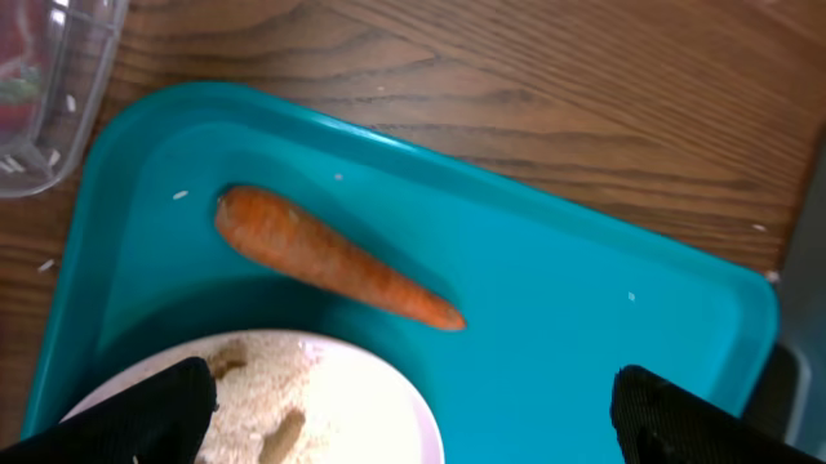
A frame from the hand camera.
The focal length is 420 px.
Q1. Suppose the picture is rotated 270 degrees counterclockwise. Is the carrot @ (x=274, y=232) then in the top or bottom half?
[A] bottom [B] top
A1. B

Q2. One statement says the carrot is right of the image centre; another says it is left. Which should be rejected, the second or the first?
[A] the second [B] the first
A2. B

